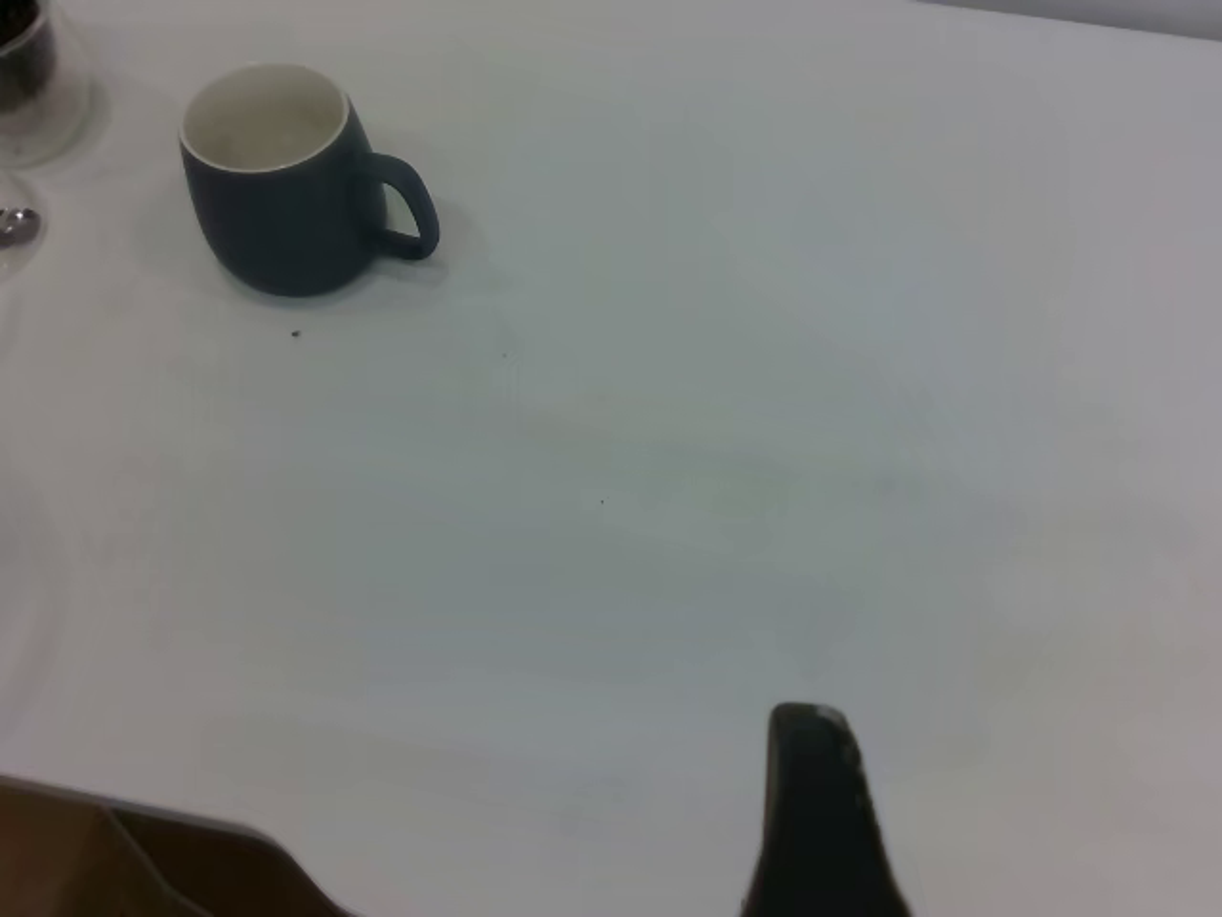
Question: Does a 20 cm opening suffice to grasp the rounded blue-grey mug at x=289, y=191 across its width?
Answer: yes

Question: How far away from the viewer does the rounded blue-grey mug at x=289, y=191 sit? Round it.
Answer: 54 cm

